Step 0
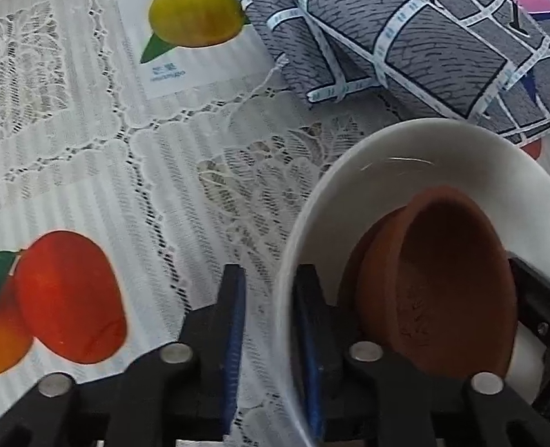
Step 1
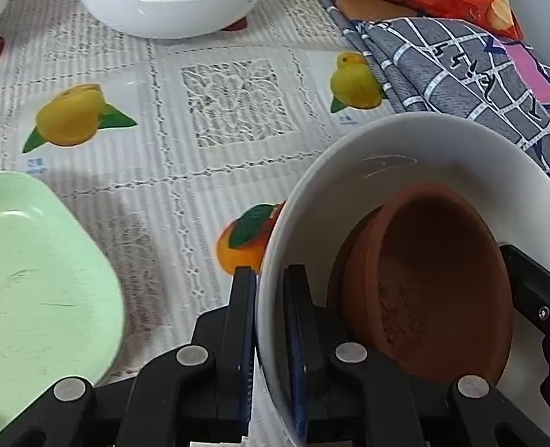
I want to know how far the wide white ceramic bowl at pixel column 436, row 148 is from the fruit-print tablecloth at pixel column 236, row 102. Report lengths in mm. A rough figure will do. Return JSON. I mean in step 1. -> {"value_mm": 209}
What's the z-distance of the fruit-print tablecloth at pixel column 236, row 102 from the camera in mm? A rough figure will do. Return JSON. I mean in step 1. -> {"value_mm": 303}
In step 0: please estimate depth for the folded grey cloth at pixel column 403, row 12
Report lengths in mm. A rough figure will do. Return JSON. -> {"value_mm": 123}
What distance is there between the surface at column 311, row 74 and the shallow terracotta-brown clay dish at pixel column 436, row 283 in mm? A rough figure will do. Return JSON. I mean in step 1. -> {"value_mm": 251}
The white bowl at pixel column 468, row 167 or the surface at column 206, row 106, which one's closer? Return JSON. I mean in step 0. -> {"value": "white bowl at pixel column 468, row 167"}
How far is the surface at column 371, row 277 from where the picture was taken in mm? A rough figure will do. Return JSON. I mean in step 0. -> {"value_mm": 102}
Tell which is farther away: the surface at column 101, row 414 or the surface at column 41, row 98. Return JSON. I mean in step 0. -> {"value": "surface at column 41, row 98"}
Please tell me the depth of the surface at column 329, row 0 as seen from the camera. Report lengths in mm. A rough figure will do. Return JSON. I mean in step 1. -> {"value_mm": 387}
